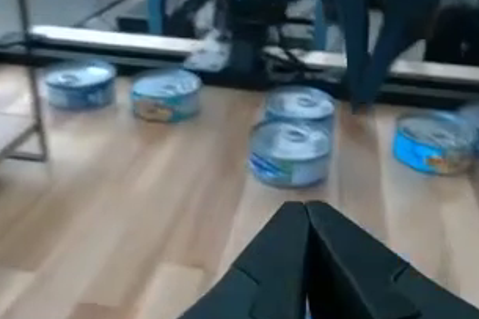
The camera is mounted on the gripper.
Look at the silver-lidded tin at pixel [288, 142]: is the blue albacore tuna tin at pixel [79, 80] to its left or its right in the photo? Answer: left
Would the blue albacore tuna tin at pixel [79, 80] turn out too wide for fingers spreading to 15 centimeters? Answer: no
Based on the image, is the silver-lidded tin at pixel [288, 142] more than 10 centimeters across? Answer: no
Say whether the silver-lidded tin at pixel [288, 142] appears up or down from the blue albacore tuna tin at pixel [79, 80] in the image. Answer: down
